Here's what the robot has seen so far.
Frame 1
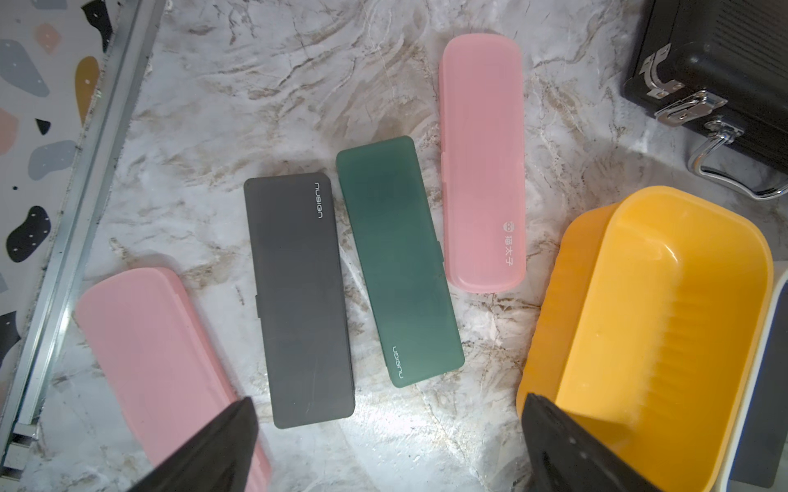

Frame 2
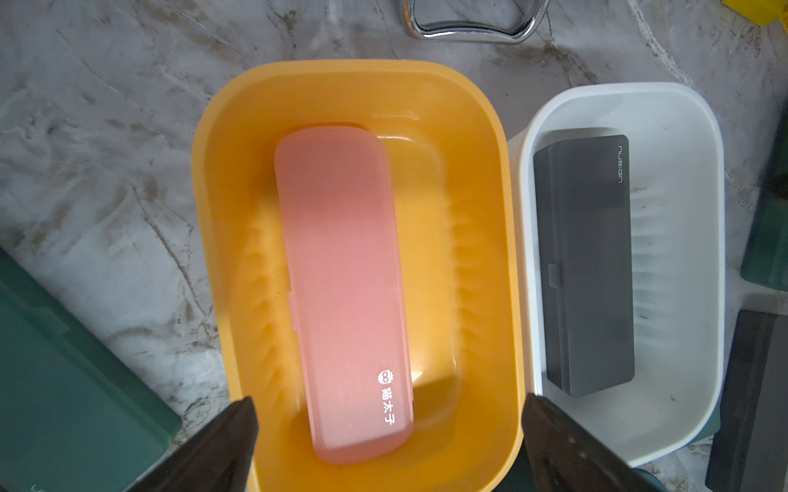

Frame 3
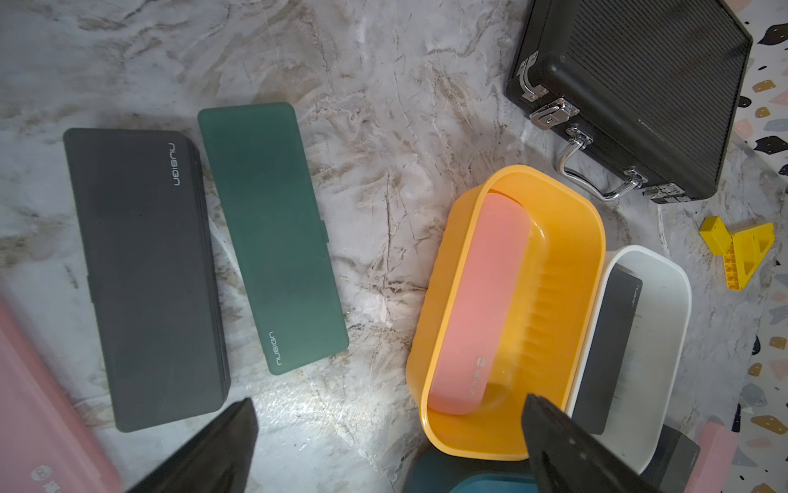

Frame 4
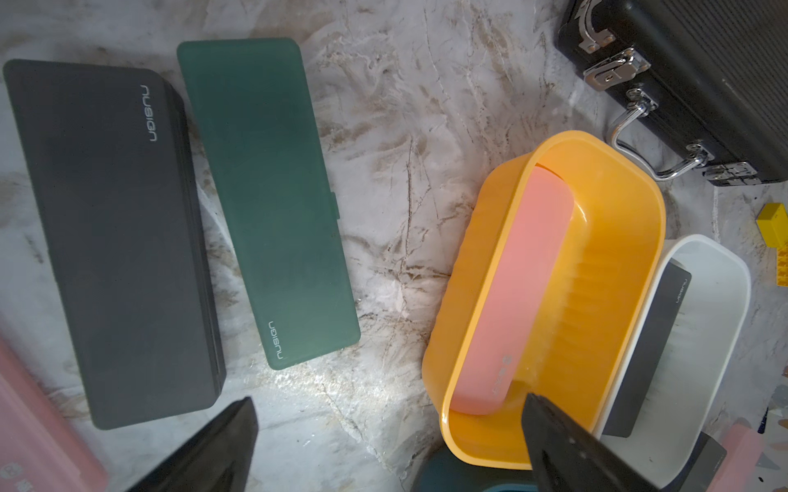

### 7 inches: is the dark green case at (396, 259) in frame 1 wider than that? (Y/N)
N

